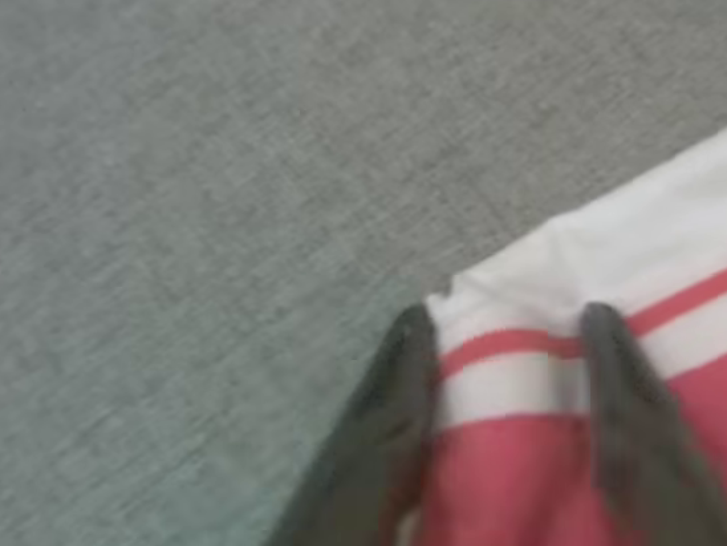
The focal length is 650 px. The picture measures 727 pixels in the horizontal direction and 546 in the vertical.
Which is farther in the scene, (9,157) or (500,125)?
(9,157)

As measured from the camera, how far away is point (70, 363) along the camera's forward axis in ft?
0.396

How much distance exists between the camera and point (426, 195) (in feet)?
0.363

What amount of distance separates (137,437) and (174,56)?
6.7 cm

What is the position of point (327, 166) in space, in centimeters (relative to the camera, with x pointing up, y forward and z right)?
(1.8, 11.5, -0.6)

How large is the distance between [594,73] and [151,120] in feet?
0.258

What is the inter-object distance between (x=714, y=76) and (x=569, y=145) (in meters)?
0.028

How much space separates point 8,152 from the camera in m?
0.130

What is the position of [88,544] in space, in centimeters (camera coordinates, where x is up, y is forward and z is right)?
(-4.4, 11.6, -4.4)

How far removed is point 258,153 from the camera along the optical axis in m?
0.119

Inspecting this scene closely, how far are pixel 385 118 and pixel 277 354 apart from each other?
4.4 cm

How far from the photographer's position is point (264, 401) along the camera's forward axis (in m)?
0.112

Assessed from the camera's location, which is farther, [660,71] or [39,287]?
[39,287]

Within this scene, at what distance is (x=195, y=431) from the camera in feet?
0.374

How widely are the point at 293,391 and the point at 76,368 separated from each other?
3.8 centimetres

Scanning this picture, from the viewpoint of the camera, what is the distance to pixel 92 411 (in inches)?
4.67

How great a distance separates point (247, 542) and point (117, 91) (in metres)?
0.082

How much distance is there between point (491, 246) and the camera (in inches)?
4.18

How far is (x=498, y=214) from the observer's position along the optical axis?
0.107 m

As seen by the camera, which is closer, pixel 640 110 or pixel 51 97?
pixel 640 110

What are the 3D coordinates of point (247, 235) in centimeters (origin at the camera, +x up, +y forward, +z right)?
(0.6, 11.7, -1.9)
